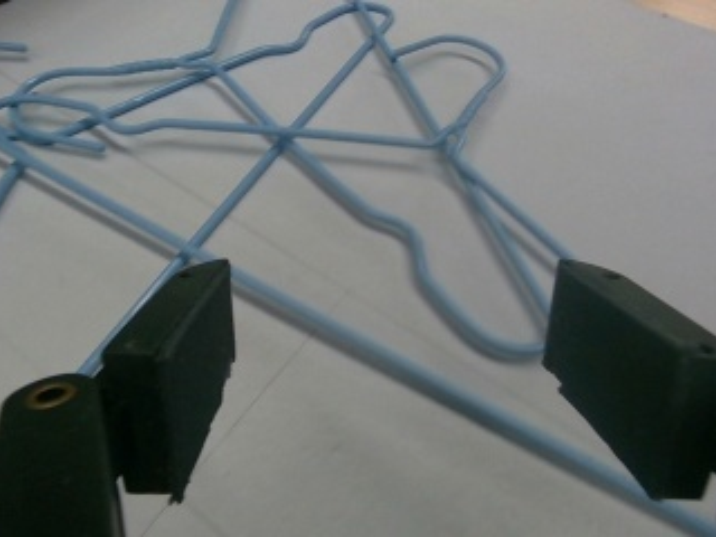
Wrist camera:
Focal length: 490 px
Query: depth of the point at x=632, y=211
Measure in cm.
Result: 22.7 centimetres
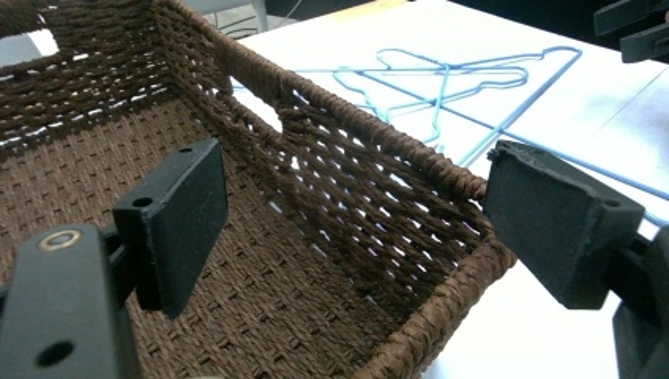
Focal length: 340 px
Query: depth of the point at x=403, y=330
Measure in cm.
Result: 8.6 centimetres
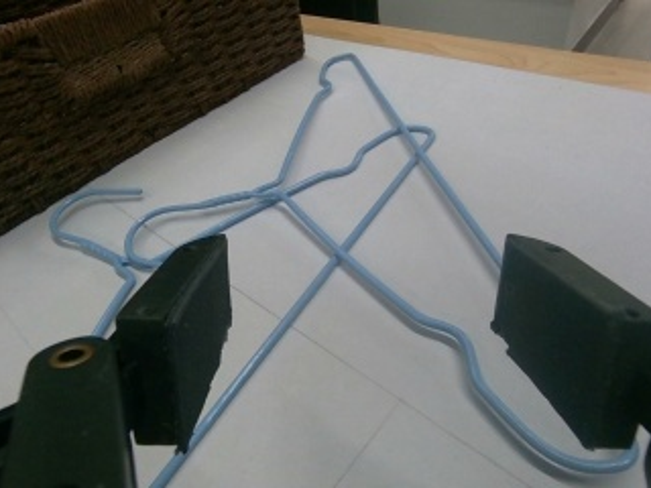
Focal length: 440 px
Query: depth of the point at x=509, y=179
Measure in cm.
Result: 27.2 centimetres
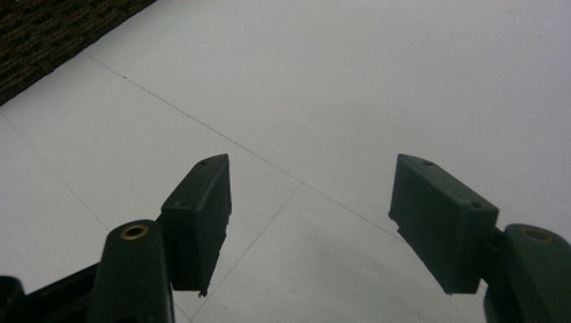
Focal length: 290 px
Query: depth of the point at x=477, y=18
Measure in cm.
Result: 22.9 centimetres
